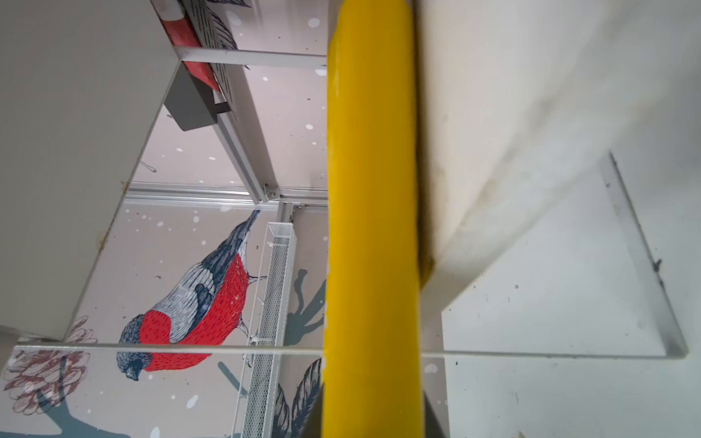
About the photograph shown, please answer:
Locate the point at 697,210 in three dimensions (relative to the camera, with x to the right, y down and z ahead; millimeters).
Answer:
(183, -4, 160)

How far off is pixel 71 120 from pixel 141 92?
0.061m

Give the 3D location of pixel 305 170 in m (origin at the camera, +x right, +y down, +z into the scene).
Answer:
(-0.097, -0.102, 0.730)

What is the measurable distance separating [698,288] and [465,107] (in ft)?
0.672

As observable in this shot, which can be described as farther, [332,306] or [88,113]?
[88,113]

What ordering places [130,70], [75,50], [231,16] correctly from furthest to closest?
[231,16] > [130,70] > [75,50]

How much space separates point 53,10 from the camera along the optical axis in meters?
0.160

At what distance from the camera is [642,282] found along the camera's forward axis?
0.626 feet

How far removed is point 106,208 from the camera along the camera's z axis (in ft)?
0.650

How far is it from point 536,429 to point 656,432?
5.70 inches

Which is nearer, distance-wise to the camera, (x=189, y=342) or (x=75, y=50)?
(x=75, y=50)

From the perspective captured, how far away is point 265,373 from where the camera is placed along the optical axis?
64.3 centimetres

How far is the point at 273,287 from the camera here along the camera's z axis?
70.7 cm

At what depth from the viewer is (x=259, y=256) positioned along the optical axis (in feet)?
2.540

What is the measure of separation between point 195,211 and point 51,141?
69.2 cm

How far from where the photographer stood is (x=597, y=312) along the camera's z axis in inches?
9.06

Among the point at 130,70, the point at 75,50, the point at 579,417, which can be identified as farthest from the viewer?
the point at 579,417

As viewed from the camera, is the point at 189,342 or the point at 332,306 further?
the point at 189,342

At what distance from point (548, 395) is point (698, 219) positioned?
7.77 inches

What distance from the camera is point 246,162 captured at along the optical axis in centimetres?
64.3

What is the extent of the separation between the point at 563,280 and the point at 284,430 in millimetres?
586

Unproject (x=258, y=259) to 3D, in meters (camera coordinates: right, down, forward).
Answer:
(-0.209, 0.085, 0.772)

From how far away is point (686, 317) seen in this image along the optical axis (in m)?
0.165
